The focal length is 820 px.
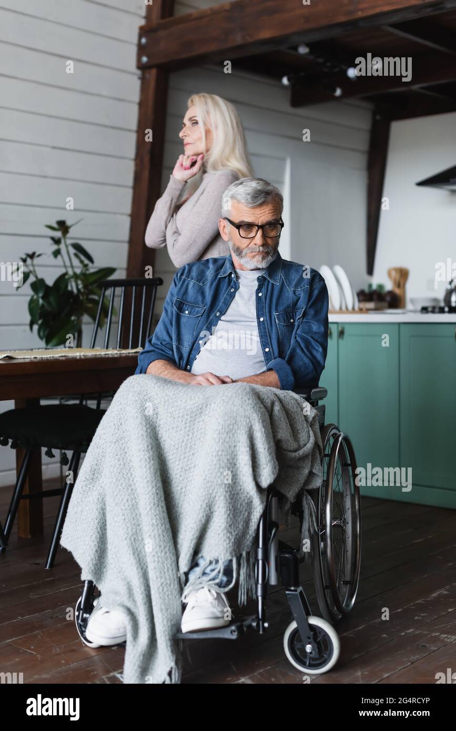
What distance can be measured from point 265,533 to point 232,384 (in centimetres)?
36

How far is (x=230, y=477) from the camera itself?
1896 mm

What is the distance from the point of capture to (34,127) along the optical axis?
4160 mm

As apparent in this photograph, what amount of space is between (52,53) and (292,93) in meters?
1.80

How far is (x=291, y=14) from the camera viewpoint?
3906 mm

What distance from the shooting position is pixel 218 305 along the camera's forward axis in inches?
95.7

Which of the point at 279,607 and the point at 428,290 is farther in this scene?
the point at 428,290

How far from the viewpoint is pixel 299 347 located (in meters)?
2.33

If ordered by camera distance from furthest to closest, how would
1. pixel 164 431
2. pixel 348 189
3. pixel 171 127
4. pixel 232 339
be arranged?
pixel 348 189, pixel 171 127, pixel 232 339, pixel 164 431

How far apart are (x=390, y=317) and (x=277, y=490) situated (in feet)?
6.74

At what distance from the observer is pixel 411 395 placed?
153 inches

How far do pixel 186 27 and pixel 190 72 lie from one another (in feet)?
1.59

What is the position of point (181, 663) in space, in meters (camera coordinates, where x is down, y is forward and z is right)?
(0.69, 1.90, -0.11)

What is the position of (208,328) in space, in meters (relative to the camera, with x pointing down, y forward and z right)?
(-0.11, 2.41, -0.06)

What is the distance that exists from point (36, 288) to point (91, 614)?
2186mm

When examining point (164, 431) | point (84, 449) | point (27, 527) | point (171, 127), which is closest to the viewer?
point (164, 431)

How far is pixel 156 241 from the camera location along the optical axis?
3.06 metres

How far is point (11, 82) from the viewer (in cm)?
405

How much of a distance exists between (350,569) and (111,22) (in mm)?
3357

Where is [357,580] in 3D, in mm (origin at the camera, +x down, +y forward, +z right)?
(648, 2479, 392)

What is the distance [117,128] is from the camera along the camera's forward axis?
4.55m

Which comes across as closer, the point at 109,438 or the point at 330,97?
the point at 109,438
